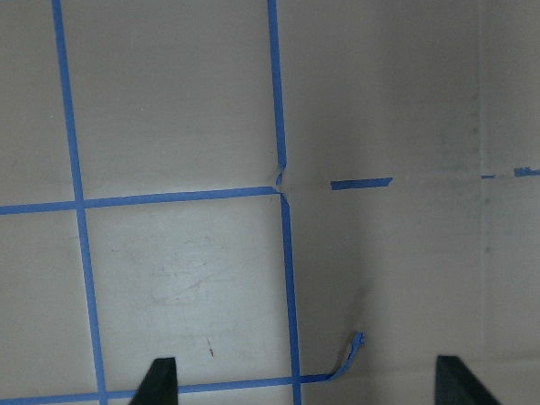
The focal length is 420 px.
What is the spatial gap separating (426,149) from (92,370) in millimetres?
485

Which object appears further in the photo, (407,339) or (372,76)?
(407,339)

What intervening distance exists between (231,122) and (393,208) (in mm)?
217

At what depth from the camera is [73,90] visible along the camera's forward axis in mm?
482

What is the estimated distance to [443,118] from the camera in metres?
0.491

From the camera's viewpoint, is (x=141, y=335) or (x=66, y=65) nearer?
(x=66, y=65)

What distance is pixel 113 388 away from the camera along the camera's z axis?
52.0 cm

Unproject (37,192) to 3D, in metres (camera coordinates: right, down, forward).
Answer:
(-0.270, -0.012, 0.493)

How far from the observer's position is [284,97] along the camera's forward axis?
48.6 cm

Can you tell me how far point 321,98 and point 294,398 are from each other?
36.9 centimetres

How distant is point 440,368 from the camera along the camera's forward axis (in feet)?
0.455

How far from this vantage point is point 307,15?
18.77 inches

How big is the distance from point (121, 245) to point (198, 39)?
25.4 cm

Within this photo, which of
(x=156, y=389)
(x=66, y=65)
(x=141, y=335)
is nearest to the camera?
(x=156, y=389)

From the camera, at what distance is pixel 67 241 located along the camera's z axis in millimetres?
500

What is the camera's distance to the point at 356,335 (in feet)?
1.698

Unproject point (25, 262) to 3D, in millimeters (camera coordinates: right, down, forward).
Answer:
(-289, 71, 502)

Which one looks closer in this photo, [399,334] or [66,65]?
[66,65]

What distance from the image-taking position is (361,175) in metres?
0.497

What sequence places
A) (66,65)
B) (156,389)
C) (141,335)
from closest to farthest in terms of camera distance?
(156,389) → (66,65) → (141,335)

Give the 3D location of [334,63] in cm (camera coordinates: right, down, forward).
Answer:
(7.4, -16.0, 48.3)

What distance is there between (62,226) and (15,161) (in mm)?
90

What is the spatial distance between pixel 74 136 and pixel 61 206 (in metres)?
0.082
